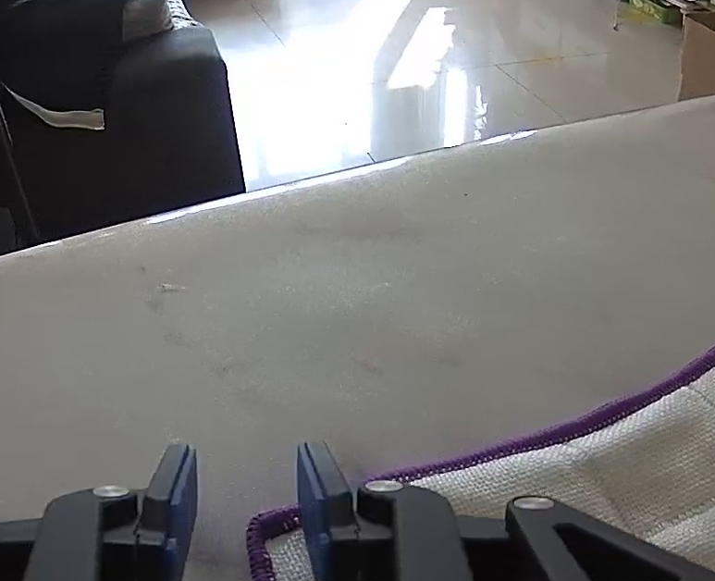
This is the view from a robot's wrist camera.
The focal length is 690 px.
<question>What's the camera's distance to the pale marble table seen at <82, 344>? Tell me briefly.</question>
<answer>From the lens, the pale marble table seen at <82, 344> is about 215 mm away.</answer>
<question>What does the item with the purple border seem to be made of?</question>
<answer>Woven fabric</answer>
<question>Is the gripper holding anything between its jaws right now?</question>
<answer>No, the jaws look empty</answer>
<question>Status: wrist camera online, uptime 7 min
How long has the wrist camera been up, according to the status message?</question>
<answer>The wrist camera has been up for 7 minutes.</answer>
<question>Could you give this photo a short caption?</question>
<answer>Open gripper above a pale tabletop</answer>
